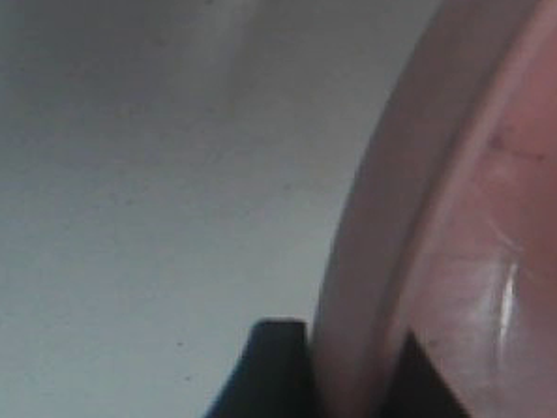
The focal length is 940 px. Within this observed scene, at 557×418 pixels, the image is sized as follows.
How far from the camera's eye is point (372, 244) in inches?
3.65

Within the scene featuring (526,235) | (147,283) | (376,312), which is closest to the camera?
(376,312)

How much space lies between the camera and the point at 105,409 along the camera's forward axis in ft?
0.666

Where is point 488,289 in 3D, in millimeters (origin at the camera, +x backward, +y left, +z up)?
(-121, -27, -10)

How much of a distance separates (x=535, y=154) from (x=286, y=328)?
0.038 m

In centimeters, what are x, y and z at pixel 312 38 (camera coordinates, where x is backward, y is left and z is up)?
(-19.3, -0.7, 3.6)

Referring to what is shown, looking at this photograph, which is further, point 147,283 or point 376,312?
point 147,283

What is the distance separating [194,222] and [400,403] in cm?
10.9

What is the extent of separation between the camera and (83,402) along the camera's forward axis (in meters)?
0.200

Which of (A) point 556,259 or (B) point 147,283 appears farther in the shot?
(B) point 147,283

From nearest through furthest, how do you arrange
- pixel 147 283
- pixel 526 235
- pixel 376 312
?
pixel 376 312
pixel 526 235
pixel 147 283

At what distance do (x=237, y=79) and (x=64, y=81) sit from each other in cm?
3.4

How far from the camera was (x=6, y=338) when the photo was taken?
0.616 feet

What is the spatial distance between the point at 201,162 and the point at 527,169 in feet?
0.289

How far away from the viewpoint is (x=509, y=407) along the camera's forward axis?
0.128 meters

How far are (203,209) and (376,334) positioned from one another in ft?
0.362

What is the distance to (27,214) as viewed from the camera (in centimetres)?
18.2

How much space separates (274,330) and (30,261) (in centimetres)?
8.7

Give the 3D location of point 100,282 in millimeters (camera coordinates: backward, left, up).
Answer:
(-193, 36, -15)

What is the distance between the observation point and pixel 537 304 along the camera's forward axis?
126mm

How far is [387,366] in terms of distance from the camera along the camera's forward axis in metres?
0.098

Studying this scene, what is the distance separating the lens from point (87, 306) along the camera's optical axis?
0.193 m
